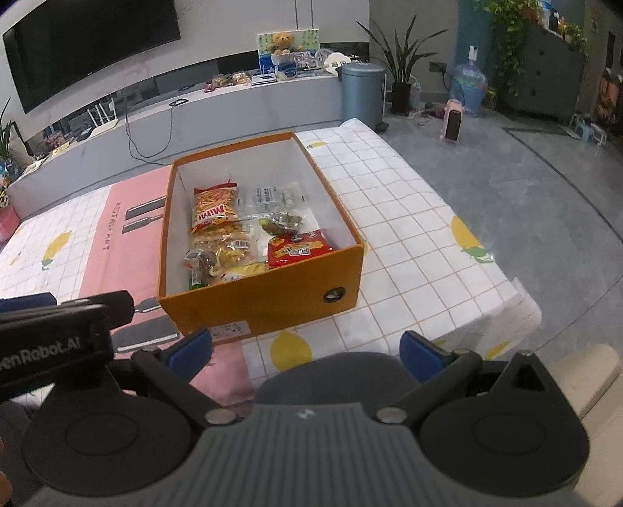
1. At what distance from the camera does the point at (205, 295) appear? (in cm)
Somewhere near 26.3 centimetres.
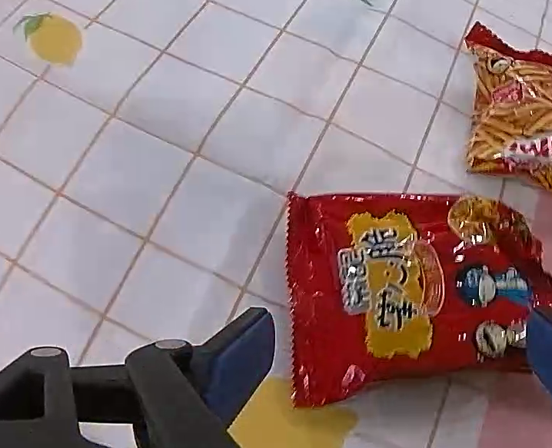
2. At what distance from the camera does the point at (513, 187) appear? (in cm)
Somewhere near 28.0 centimetres.
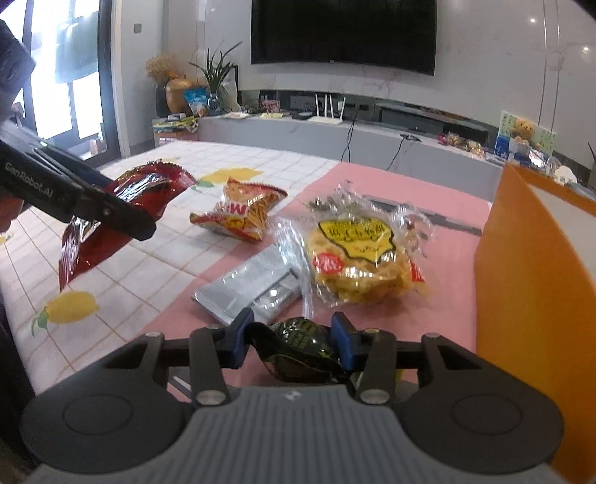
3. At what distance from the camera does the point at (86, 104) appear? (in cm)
Somewhere near 192.9 centimetres.
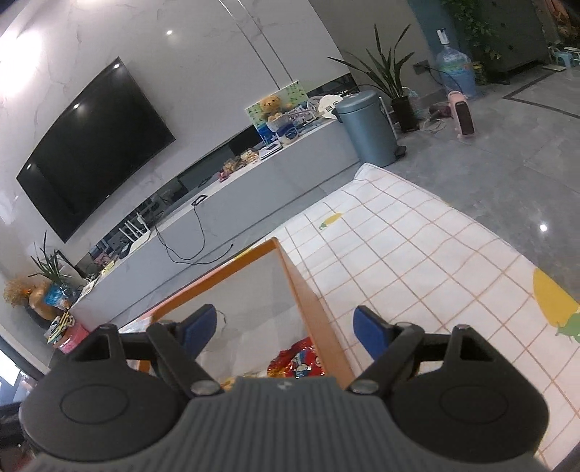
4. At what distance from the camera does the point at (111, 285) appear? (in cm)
Somewhere near 162.1 centimetres.
